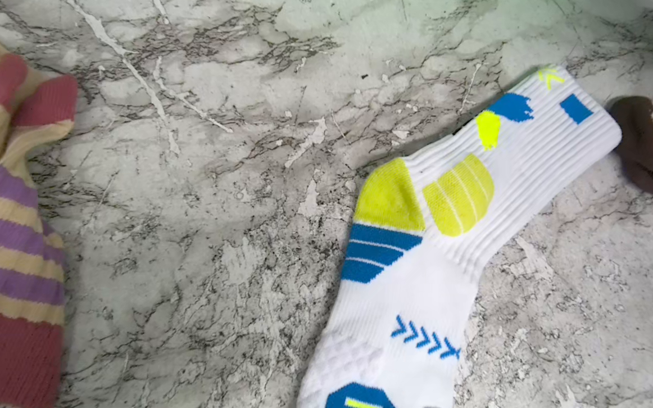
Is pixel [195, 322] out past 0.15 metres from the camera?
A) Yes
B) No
A) Yes
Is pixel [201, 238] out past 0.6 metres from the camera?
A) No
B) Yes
A) No
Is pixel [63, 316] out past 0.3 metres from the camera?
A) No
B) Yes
A) No
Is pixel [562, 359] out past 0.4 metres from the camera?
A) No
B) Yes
A) No
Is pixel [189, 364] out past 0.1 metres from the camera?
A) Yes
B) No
A) Yes
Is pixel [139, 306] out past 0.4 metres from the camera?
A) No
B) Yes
A) No
